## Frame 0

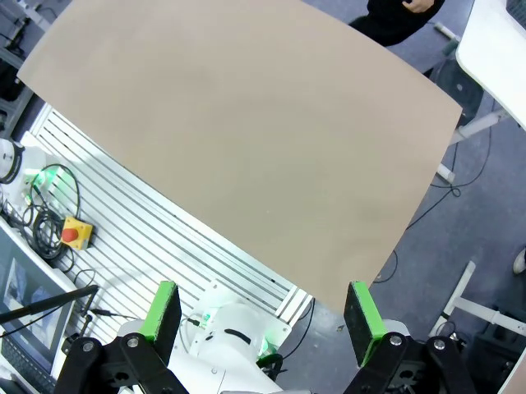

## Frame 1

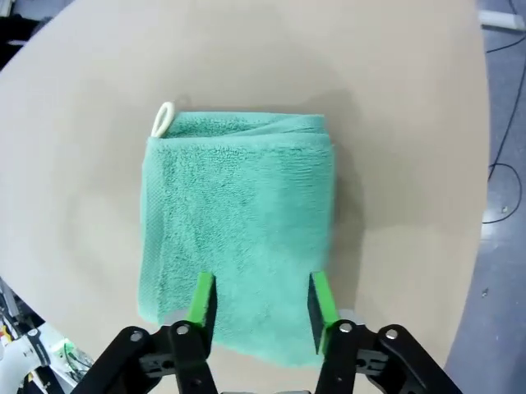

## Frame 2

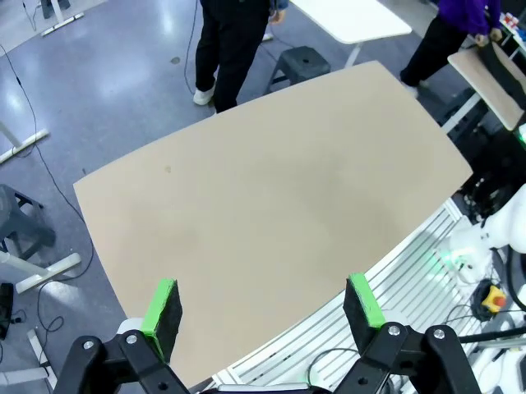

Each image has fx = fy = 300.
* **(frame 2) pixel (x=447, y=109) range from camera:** 207.7 centimetres
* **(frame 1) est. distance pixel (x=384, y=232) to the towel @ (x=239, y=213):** 10.1 centimetres
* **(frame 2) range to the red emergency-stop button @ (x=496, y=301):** 80.7 centimetres
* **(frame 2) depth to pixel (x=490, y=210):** 187.3 centimetres
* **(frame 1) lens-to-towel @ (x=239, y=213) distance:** 20.4 centimetres
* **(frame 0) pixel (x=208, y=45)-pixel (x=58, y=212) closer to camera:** pixel (x=208, y=45)
